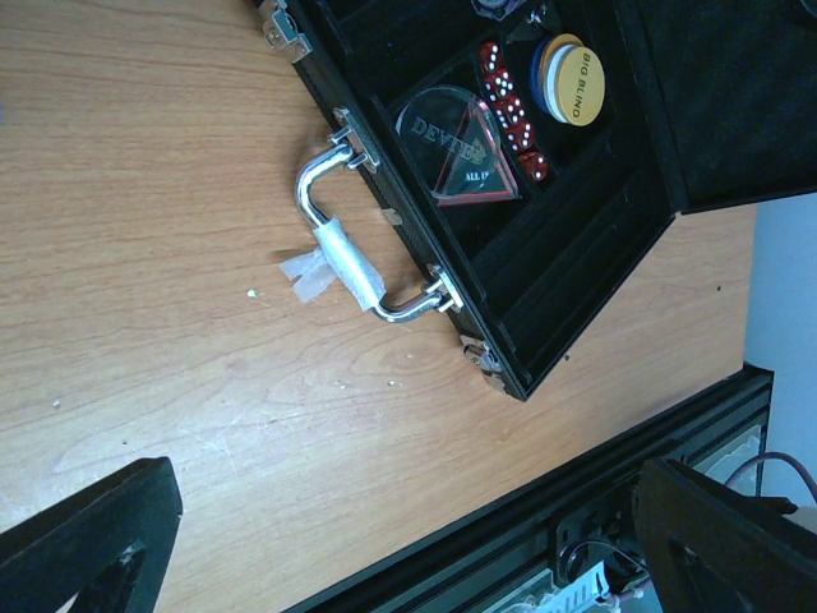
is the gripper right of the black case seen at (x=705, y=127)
nope
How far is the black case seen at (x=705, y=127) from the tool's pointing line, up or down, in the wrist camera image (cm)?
4.1 cm up in the wrist view.
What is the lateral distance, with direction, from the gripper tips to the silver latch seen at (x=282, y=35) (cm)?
5.3 cm to the left, roughly.
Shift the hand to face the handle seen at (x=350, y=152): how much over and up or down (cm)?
Move the gripper 2.8 cm to the left and 3.9 cm up.
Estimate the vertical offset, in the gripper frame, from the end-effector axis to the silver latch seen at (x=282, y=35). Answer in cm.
The TCP, moving up or down in the gripper frame to center on the silver latch seen at (x=282, y=35), needs to go 8.9 cm up.
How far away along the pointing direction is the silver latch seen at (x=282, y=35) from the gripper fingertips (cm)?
Still 16.8 cm.
